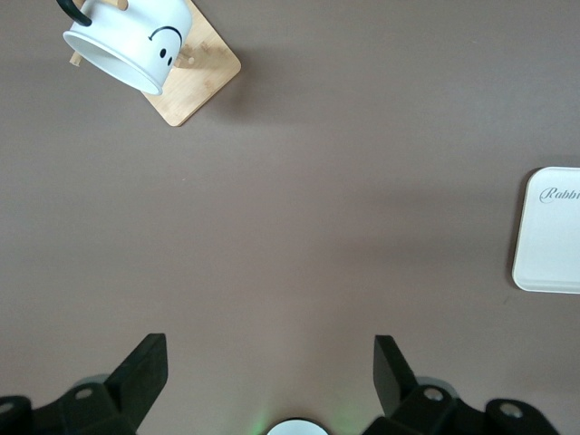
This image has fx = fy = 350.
1. Are my finger tips less than 200 millimetres off from the cup near (133, 43)? Answer in JSON.
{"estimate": false}
